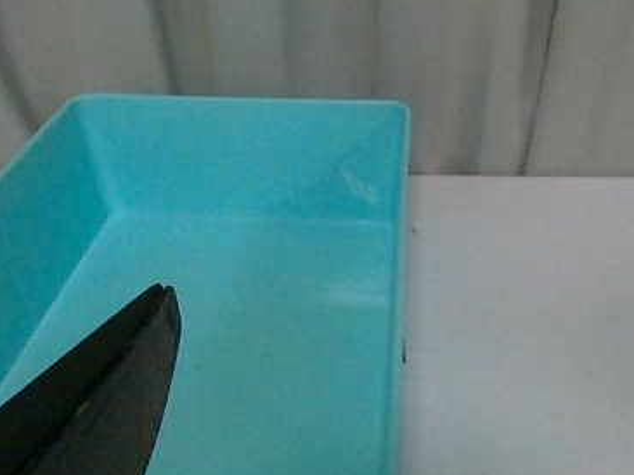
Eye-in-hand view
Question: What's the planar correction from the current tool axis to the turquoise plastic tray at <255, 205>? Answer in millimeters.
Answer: left: 106, then down: 234

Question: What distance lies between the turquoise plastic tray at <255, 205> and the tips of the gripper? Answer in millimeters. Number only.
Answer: 440

